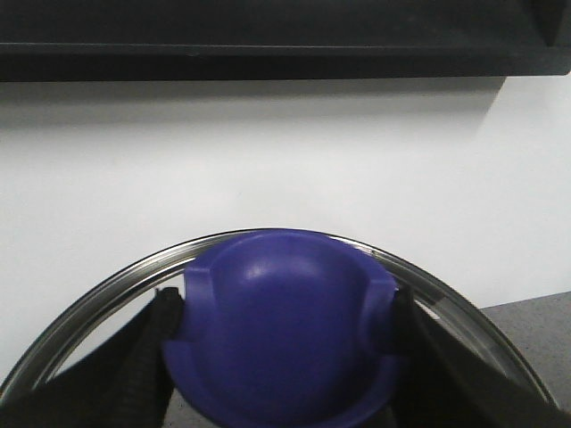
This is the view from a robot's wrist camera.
From the lens, point x=460, y=139 is about 44.9 centimeters away.
Point x=379, y=231 sits 46.2 centimeters from the camera.
Looking at point x=55, y=382 and point x=318, y=308, the camera sits closer to point x=55, y=382.
In the comparison between point x=199, y=93 and point x=99, y=352, the closer to the camera is point x=99, y=352.
The real-world distance between point x=318, y=308 and point x=379, y=231 is approximately 35.1 centimeters.
